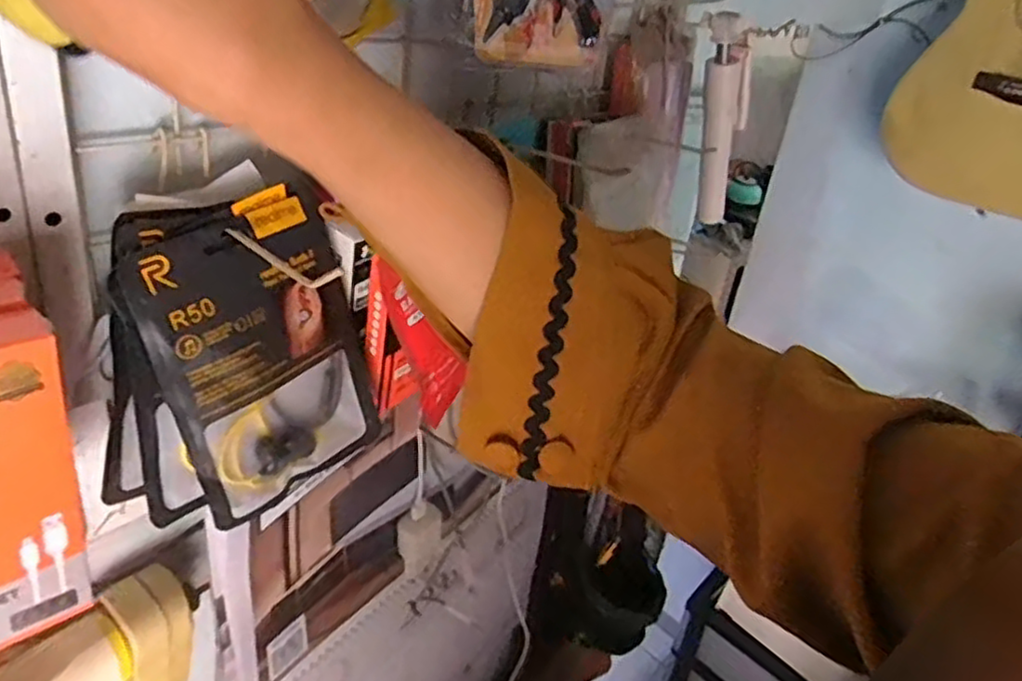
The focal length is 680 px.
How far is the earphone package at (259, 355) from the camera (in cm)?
34.7
